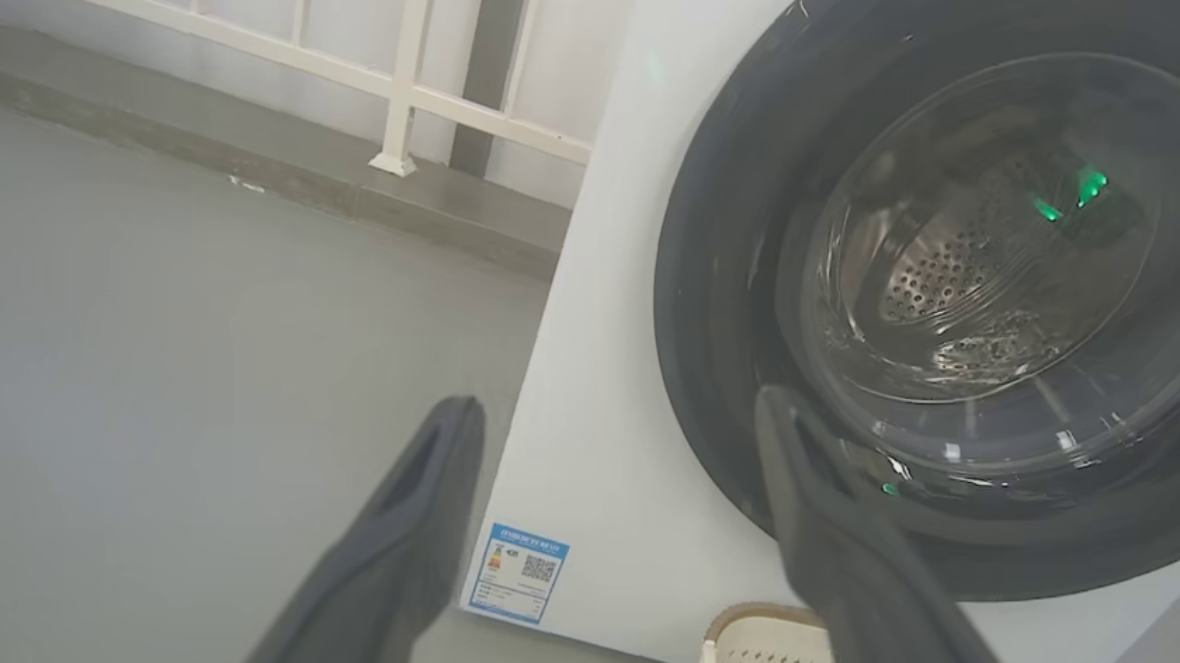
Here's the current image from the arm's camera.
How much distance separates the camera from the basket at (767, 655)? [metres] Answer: Maybe 0.610 metres.
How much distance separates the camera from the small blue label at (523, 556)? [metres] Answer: Maybe 0.590 metres.
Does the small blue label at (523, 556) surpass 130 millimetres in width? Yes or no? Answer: No
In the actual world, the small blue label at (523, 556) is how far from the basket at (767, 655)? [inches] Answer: 9.2 inches
